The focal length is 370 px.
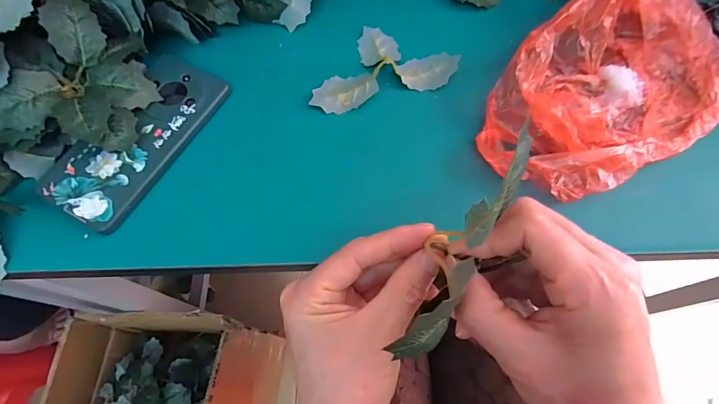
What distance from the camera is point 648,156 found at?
0.289m

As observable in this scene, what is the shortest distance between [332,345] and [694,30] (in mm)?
398

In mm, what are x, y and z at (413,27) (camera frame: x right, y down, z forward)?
(55, -176, 379)

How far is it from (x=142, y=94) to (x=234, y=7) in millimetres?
126

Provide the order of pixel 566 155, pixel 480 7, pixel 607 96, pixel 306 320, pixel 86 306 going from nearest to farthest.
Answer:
pixel 306 320 < pixel 566 155 < pixel 607 96 < pixel 480 7 < pixel 86 306

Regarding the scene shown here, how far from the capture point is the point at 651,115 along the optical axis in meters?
0.315

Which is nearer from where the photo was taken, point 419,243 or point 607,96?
point 419,243

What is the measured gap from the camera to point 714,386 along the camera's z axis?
36.17 inches

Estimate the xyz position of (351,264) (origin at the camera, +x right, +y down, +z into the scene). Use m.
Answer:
(-0.004, 0.031, 0.189)

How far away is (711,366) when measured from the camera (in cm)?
94.5

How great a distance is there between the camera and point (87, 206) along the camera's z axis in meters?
0.291

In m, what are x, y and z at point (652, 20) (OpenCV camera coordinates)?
(0.252, -0.156, 0.323)

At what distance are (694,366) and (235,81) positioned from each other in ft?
4.134

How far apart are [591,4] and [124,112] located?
0.410m

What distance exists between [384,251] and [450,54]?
9.68 inches

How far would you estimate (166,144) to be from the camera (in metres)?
0.316

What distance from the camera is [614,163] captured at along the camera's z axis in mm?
282

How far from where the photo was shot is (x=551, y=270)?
0.148m

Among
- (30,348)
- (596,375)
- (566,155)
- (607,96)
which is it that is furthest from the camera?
(30,348)

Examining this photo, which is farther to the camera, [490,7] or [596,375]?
[490,7]

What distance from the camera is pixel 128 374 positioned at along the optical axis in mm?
715

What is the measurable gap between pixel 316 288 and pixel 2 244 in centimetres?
26.9

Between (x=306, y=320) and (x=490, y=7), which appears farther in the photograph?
(x=490, y=7)
